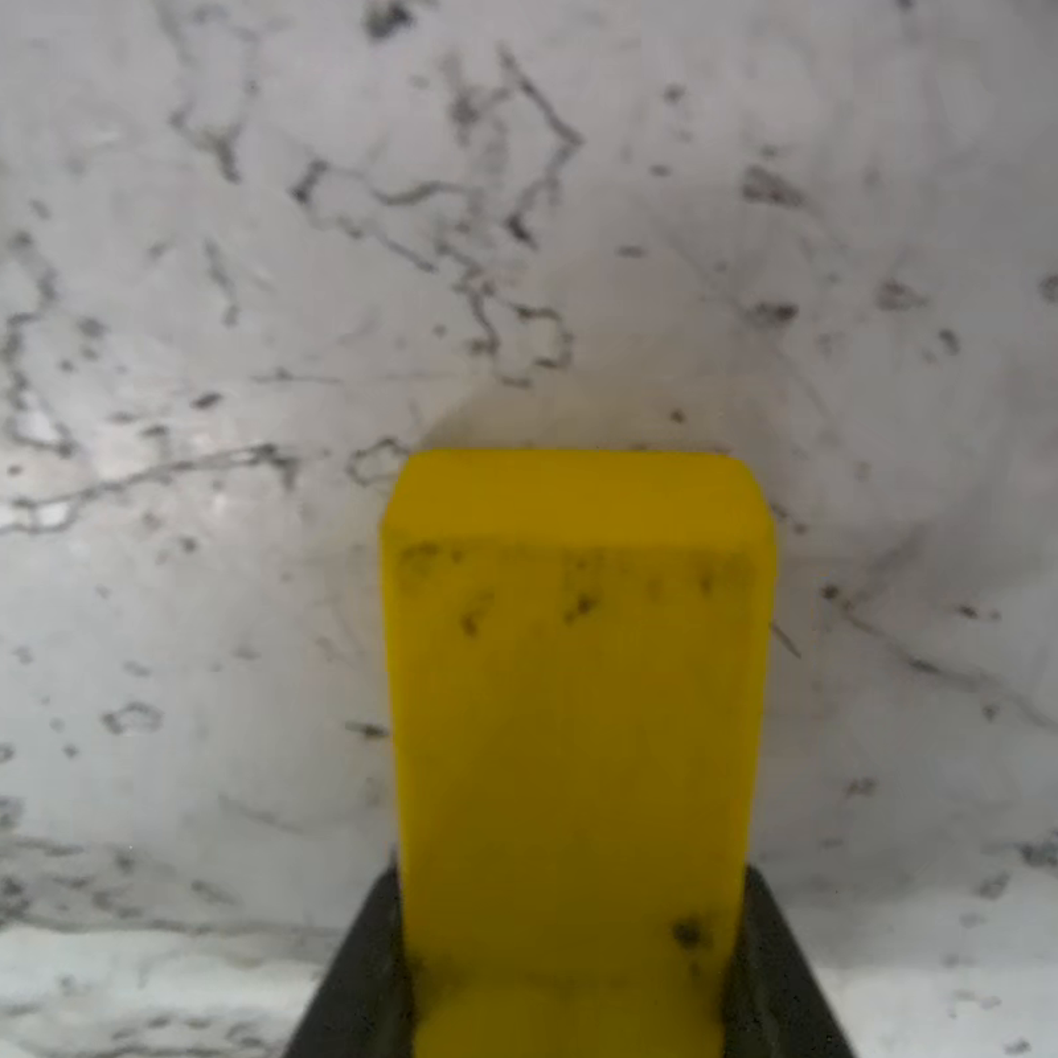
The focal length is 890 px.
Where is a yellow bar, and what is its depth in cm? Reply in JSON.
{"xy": [577, 573], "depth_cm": 6.8}
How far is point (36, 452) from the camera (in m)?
0.077
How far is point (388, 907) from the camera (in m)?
0.087
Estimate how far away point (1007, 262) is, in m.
0.074
